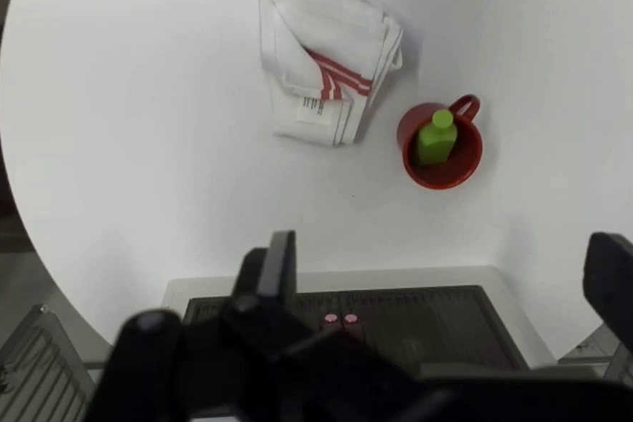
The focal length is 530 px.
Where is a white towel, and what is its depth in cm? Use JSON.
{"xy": [329, 33], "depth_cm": 59.7}
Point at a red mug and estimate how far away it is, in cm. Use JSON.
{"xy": [438, 177], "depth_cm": 61.7}
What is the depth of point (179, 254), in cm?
71.3
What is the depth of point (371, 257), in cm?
72.5
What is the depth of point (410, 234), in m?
0.712
